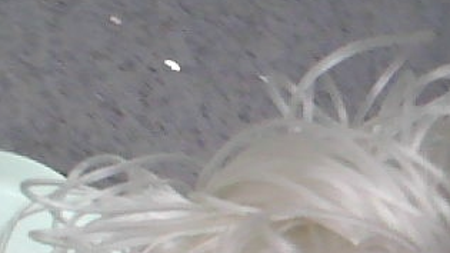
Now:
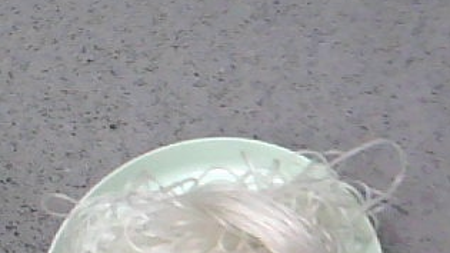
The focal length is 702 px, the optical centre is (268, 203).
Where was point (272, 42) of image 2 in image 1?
[18, 29]
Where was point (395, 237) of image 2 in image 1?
hidden
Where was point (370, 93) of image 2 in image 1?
[132, 75]
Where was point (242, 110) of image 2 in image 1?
out of view
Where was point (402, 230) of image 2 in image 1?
hidden
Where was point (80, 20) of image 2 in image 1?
out of view
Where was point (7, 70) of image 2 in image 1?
out of view
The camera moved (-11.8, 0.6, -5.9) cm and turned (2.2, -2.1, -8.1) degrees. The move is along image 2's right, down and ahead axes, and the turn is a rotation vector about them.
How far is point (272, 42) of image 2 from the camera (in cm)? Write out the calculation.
Match in image 1: (18, 29)
Lens distortion: small
Corrected for the turn = (18, 29) rotated by (-2.2, 2.1, 8.1) degrees = (73, 28)
Parallax in x = 73 − 272 = -199 px
Pixels from centre = 73 − 268 = -195 px
Depth = (focal length × move right − pixels from centre × move ahead) ÷ parallax = (702 × (-11.8) − (-195) × (-5.9)) ÷ (-199) = (-8283.6 − 1150.5) ÷ (-199) = -9434.1 ÷ (-199) = 47.4 cm
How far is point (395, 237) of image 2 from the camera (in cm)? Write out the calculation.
Match in image 1: hidden, so can't triangulate
Depth ≈ 40.4 cm
